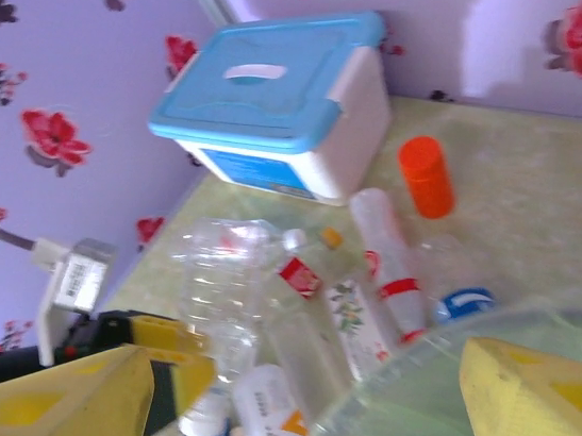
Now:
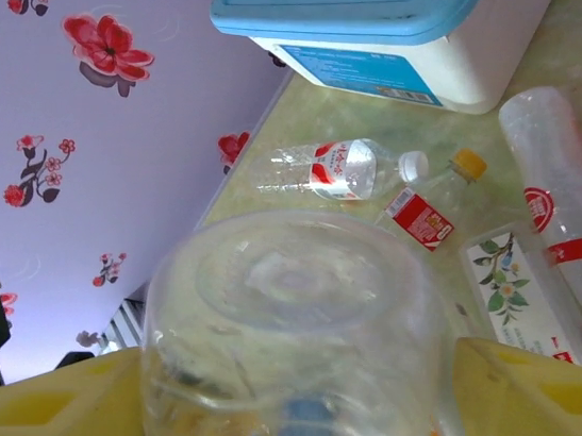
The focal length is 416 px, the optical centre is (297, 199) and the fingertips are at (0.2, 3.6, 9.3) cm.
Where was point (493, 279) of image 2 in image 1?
[342, 309]
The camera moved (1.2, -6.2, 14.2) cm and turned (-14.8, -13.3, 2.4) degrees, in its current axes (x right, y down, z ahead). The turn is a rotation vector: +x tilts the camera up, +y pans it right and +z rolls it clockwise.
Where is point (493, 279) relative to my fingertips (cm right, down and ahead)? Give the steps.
In image 1: (342, 309)
Lens distortion: small
Corrected for the turn = (342, 309) rotated by (14.8, 13.3, -2.4) degrees = (444, 197)
Parallax in y = 197 - 279 = -82 px
Pixels from centre = 197 - 199 = -2 px
Depth = (focal length × move down - pixels from centre × move ahead) / parallax = (416 × (-6.2) - (-2) × 14.2) / (-82) = (-2579.2 - (-28.4)) / (-82) = -2550.8 / (-82) = 31.1 cm
Right of the camera = (x - centre x) × depth / focal length = (493 - 297) × 31.1 / 416 = 14.7 cm
Down from the camera = (y - centre y) × depth / focal length = (279 - 199) × 31.1 / 416 = 6.0 cm
From the fingertips = (right, down, depth) - fingertips = (14.7, 6.0, 31.1) - (0.2, 3.6, 9.3) = (14.5, 2.4, 21.8) cm
Is that point where the fingertips would close? no
